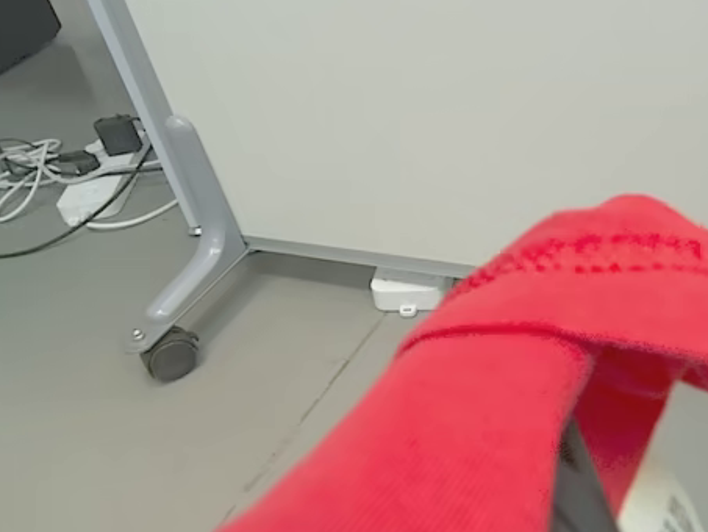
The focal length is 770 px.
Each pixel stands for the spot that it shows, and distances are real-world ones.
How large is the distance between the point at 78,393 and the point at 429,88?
0.56 m

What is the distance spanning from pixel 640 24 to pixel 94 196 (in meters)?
1.00

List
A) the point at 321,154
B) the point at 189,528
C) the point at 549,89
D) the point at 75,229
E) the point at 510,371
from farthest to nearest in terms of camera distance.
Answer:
the point at 75,229, the point at 321,154, the point at 189,528, the point at 549,89, the point at 510,371

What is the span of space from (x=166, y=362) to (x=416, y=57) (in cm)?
45.8

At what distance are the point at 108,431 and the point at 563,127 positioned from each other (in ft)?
1.95

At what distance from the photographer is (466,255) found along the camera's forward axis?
0.83 meters

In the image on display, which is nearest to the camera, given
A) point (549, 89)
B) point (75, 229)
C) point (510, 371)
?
point (510, 371)

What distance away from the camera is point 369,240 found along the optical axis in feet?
2.96

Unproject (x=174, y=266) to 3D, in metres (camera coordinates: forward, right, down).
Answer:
(1.141, -0.249, 0.003)

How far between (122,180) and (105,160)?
0.09 m

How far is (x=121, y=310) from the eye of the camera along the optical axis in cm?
108.8

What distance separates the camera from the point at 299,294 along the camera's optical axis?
1.01 m

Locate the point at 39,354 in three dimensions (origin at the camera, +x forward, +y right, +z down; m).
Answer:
(1.049, -0.395, 0.115)

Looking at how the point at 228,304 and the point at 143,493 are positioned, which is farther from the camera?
the point at 228,304

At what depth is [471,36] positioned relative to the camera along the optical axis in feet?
2.19

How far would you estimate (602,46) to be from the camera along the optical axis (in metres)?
0.61

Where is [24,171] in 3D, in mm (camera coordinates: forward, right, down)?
(1474, -573, -164)

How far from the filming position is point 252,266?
1087 millimetres

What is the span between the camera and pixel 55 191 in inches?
56.08

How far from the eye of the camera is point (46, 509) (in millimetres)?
828

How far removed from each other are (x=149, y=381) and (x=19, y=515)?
0.645ft

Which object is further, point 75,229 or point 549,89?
point 75,229

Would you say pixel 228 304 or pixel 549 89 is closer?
pixel 549 89
